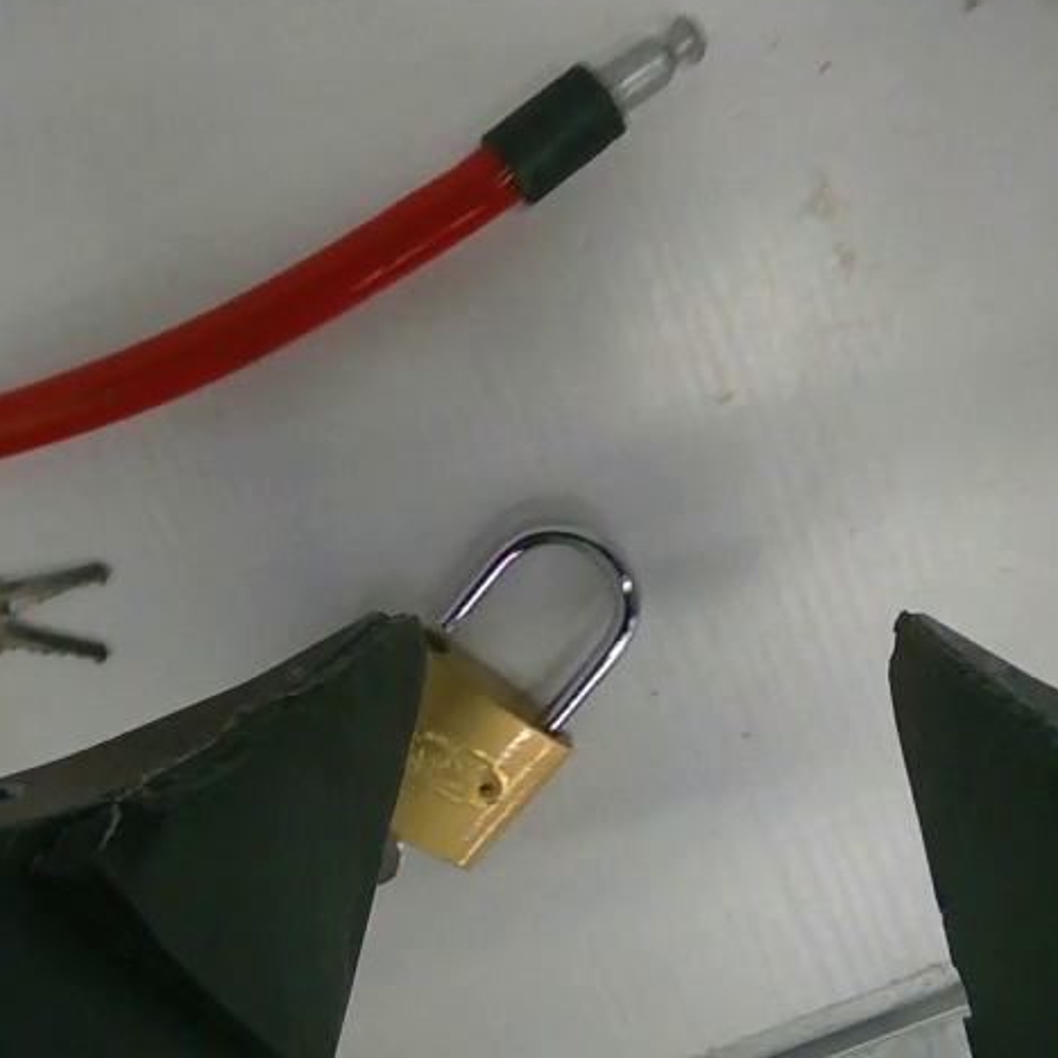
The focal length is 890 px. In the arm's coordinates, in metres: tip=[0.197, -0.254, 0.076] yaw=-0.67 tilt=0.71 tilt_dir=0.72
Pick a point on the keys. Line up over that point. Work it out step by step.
Keys: pixel (12, 612)
Spot straight below the gripper: (617, 554)
Error right in the image ≈ -0.135 m
Error up in the image ≈ -0.010 m
Image right, in the arm's axes = (cos(yaw), sin(yaw)) = (cos(-0.67), sin(-0.67)) = (0.784, -0.621)
Image up, in the arm's axes = (-sin(yaw), cos(yaw)) = (0.621, 0.784)
Move = error right × image right + error up × image up = -0.135 × (0.784, -0.621) + (-0.010) × (0.621, 0.784) = (-0.112, 0.076) m
Target = tip + move = (0.197, -0.254) + (-0.112, 0.076) = (0.085, -0.178) m
Distance to move = √((-0.112)² + 0.076²) = 0.135 m
Lined up already (within 0.02 m)? 0.135 ≥ 0.02, so no
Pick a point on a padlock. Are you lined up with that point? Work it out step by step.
Padlock: pixel (495, 730)
Spot straight below the gripper: (617, 554)
Error right in the image ≈ -0.028 m
Error up in the image ≈ -0.037 m
Image right, in the arm's axes = (cos(yaw), sin(yaw)) = (cos(-0.67), sin(-0.67)) = (0.784, -0.621)
Image up, in the arm's axes = (-sin(yaw), cos(yaw)) = (0.621, 0.784)
Move = error right × image right + error up × image up = -0.028 × (0.784, -0.621) + (-0.037) × (0.621, 0.784) = (-0.045, -0.012) m
Target = tip + move = (0.197, -0.254) + (-0.045, -0.012) = (0.152, -0.266) m
Distance to move = √((-0.045)² + (-0.012)²) = 0.047 m
Lined up (within 0.02 m)? 0.047 ≥ 0.02, so no
